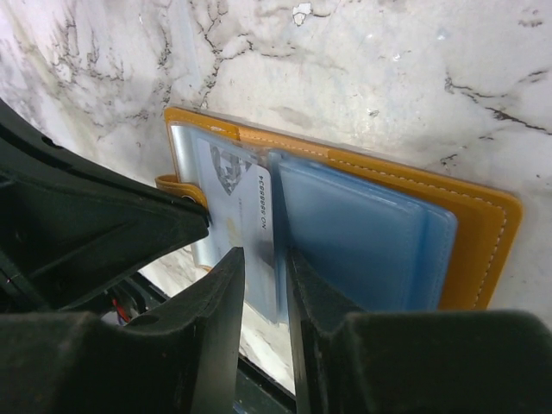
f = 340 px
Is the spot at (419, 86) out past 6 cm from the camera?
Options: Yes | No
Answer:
Yes
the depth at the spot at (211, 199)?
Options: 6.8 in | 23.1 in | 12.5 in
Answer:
6.8 in
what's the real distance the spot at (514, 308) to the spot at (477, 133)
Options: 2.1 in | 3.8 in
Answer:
2.1 in
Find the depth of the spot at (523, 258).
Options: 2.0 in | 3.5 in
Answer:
3.5 in
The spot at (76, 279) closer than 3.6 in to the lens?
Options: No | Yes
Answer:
No
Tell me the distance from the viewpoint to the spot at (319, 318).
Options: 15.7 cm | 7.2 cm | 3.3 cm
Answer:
7.2 cm
